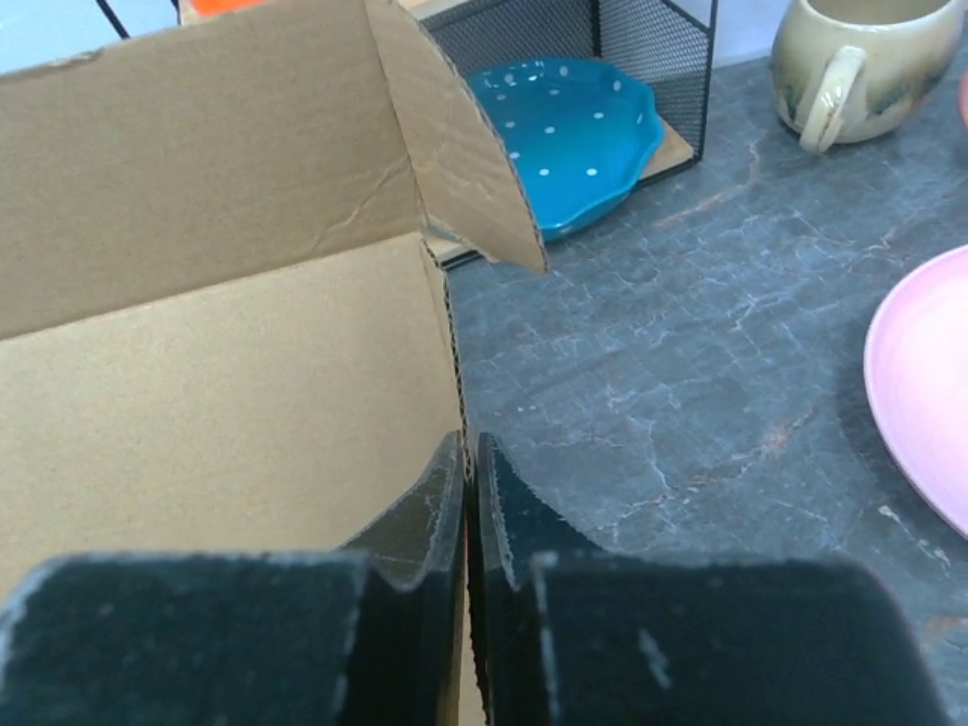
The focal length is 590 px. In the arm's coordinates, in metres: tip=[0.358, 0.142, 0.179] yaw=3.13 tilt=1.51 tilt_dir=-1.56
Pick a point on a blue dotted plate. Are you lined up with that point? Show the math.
Blue dotted plate: pixel (567, 129)
Going straight down, the gripper lands at: (554, 611)
Error right in the picture ≈ 0.040 m
Error up in the picture ≈ 0.326 m
Picture right, in the arm's axes = (cos(yaw), sin(yaw)) = (cos(3.13), sin(3.13)) = (-1.000, 0.012)
Picture up, in the arm's axes = (-sin(yaw), cos(yaw)) = (-0.012, -1.000)
Move = error right × picture right + error up × picture up = 0.040 × (-1.000, 0.012) + 0.326 × (-0.012, -1.000) = (-0.044, -0.326) m
Target = tip + move = (0.358, 0.142) + (-0.044, -0.326) = (0.314, -0.184) m
Length of the move = √((-0.044)² + (-0.326)²) = 0.329 m
Lined up (within 0.02 m)? 0.329 ≥ 0.02, so no
